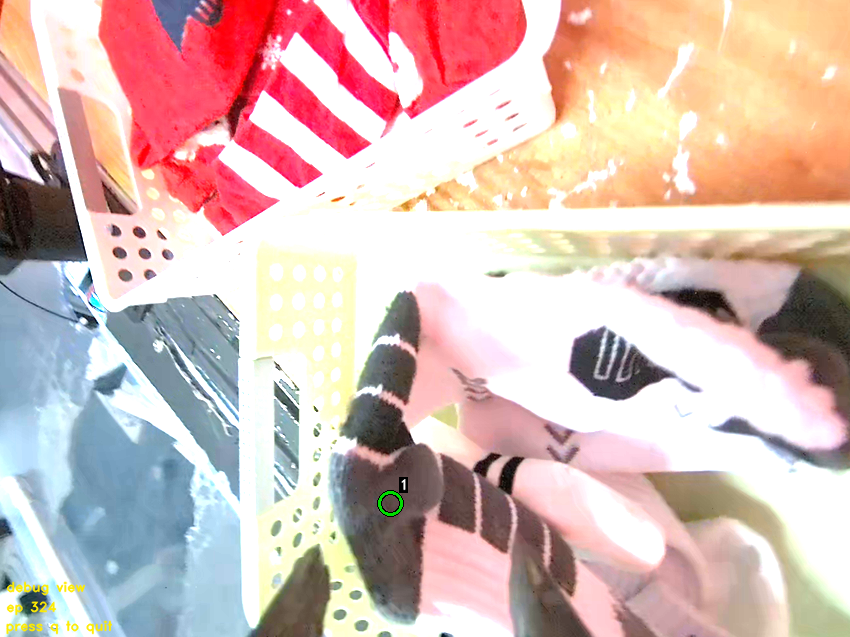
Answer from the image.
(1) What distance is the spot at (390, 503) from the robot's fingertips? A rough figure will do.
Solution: Approx. 0.02 m.
